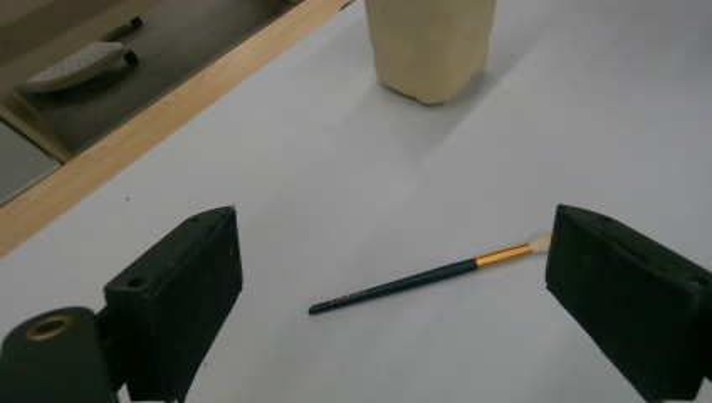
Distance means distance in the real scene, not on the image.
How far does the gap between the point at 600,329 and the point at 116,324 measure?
9.7 cm

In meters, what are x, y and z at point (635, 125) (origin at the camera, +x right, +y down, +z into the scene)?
(0.210, -0.056, 0.269)

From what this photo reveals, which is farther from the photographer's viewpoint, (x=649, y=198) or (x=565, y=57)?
(x=565, y=57)

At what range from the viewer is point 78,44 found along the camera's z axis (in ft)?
3.63

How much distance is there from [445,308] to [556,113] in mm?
184

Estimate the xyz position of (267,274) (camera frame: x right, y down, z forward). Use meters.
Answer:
(-0.060, 0.051, 0.253)

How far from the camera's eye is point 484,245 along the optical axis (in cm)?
23.7

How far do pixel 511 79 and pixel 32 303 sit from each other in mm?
425

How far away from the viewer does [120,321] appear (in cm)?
6.2

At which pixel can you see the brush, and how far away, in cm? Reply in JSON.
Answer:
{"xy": [429, 277], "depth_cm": 22.8}

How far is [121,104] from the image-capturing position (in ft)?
4.75

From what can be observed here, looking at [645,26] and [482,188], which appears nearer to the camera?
[482,188]

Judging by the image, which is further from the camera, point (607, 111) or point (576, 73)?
point (576, 73)

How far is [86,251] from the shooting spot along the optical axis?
0.957 ft

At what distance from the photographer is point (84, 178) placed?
370 millimetres

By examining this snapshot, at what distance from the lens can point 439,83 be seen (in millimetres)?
288

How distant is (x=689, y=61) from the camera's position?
0.29 meters

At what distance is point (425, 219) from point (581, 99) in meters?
0.17
